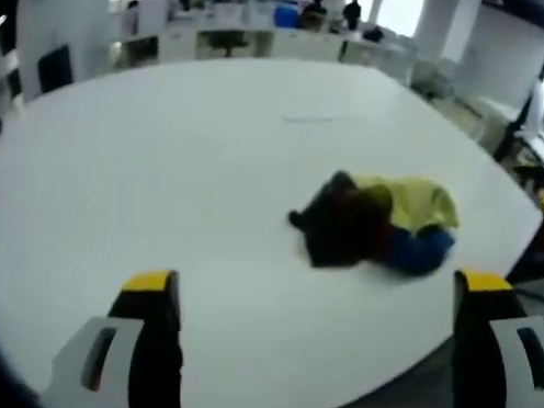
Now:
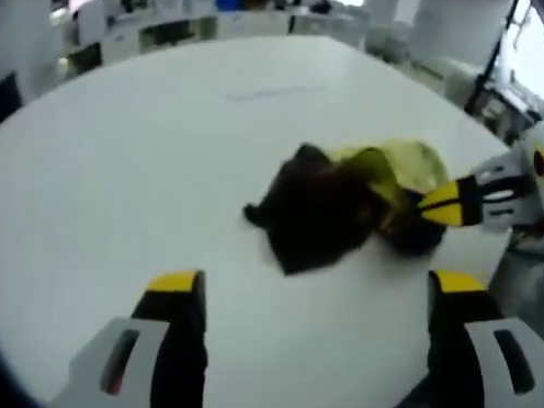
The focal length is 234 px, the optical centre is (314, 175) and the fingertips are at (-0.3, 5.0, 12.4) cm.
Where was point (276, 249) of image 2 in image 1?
[310, 248]
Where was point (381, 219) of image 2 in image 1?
[393, 237]
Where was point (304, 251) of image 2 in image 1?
[335, 253]
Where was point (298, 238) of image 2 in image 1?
[330, 242]
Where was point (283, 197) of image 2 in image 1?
[320, 209]
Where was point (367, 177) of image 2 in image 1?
[385, 204]
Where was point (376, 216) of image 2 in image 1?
[393, 236]
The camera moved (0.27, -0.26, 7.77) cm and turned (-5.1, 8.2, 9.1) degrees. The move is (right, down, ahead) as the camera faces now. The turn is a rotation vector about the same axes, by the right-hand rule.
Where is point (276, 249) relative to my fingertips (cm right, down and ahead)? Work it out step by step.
Same point in image 1: (310, 248)
Lens distortion: small
Corrected for the turn = (310, 248) rotated by (5.1, -8.2, -9.1) degrees = (287, 229)
Shift in y = 229 - 249 = -20 px
Pixels from centre = 229 - 175 = 54 px
Depth = (focal length · move down - pixels from centre · move ahead) / shift = (234 · (-0.26) - 54 · 7.77) / (-20) = (-60.84 - 419.58) / (-20) = -480.42 / (-20) = 24.0 cm
Right of the camera ≈ -4.1 cm
Down from the camera ≈ 8.0 cm
Offset = (right, down, depth) - fingertips = (-4.1, 8.0, 24.0) - (-0.3, 5.0, 12.4) = (-3.8, 3.0, 11.6) cm
Between the fingers? no
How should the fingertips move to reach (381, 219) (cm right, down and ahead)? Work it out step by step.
Same point in image 1: (393, 237)
Lens distortion: too large to triangulate
Depth by eye ≈ 24.0 cm
Right of the camera ≈ 7.1 cm
Down from the camera ≈ 4.7 cm
Offset = (right, down, depth) - fingertips = (7.1, 4.7, 24.0) - (-0.3, 5.0, 12.4) = (7.4, -0.3, 11.6) cm
Between the fingers? no
